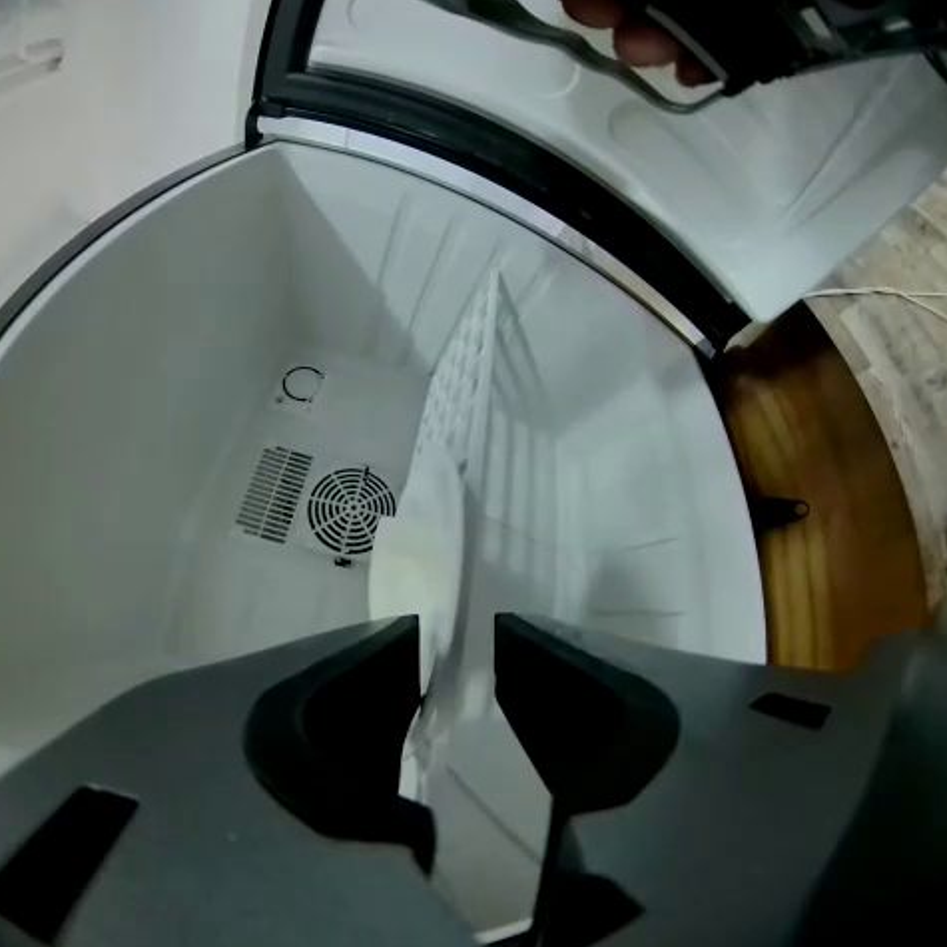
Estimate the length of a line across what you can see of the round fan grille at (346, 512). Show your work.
Actual size ≈ 8.4 cm
Opposite edges: (317, 538), (384, 482)
Size in pixels = √((384 − 317)² + (538 − 482)²) = 87 px
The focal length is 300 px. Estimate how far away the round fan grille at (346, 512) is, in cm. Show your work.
Depth = focal length × actual size ÷ size in pixels = 300 × 8.4 ÷ 87 = 29.0 cm
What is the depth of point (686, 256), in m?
0.184
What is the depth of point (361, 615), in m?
0.251
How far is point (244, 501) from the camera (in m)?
0.246
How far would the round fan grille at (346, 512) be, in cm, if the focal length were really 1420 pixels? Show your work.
Depth = focal length × actual size ÷ size in pixels = 1420 × 8.4 ÷ 87 = 137.1 cm
